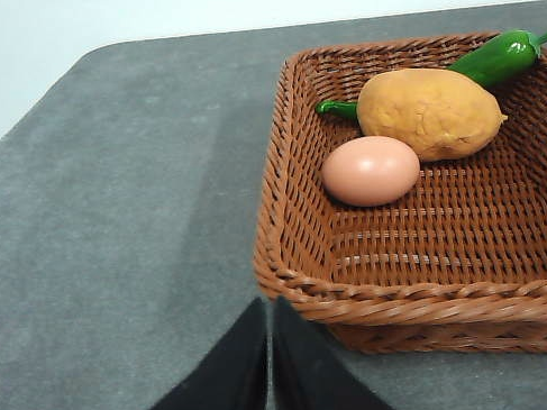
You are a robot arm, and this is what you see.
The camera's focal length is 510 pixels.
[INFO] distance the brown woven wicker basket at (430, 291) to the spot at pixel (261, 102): 34.1 centimeters
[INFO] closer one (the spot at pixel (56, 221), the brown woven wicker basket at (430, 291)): the brown woven wicker basket at (430, 291)
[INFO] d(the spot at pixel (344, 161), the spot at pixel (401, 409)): 14.1 centimeters
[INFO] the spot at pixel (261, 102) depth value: 49.9 centimeters
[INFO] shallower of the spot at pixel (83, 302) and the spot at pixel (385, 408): the spot at pixel (385, 408)
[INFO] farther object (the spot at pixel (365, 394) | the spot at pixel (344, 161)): the spot at pixel (344, 161)
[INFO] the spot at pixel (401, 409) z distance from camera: 22.5 centimeters
